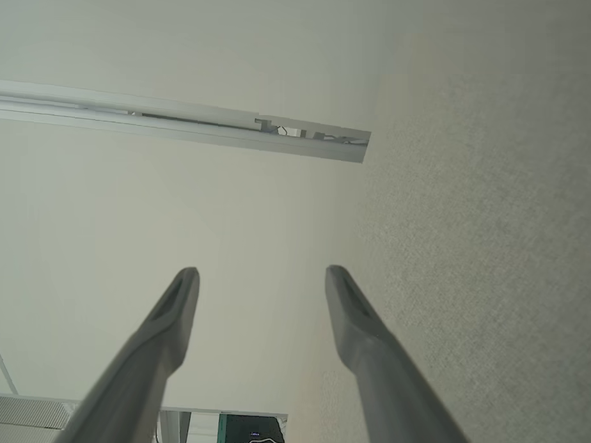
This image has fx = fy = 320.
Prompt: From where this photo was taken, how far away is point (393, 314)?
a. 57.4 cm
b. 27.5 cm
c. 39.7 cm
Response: b

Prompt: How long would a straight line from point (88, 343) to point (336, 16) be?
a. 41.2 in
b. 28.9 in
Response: a

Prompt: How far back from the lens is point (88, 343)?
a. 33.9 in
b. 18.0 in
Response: a

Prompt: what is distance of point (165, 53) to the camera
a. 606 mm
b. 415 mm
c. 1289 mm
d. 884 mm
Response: a

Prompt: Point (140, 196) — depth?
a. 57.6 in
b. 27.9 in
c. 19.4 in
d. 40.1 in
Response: b

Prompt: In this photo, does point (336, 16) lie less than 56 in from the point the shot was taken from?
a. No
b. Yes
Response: b

